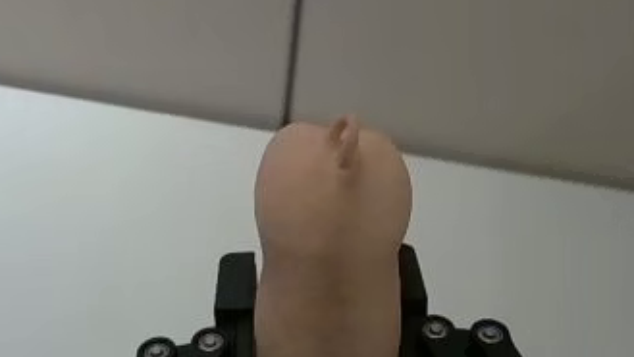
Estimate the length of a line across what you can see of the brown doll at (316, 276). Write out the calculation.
True span ≈ 2.7 cm
Edge pixels: (261, 276), (397, 276)
Span in pixels = 397 − 261 = 136 px
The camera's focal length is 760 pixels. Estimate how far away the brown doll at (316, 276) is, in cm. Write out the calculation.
Distance from the camera = focal length × true span ÷ span in pixels = 760 × 2.7 ÷ 136 = 15.1 cm
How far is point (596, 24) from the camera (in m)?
0.422
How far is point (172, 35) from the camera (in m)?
0.477
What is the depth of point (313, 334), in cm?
14.7
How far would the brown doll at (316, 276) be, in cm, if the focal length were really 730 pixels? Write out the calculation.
Distance from the camera = focal length × true span ÷ span in pixels = 730 × 2.7 ÷ 136 = 14.5 cm
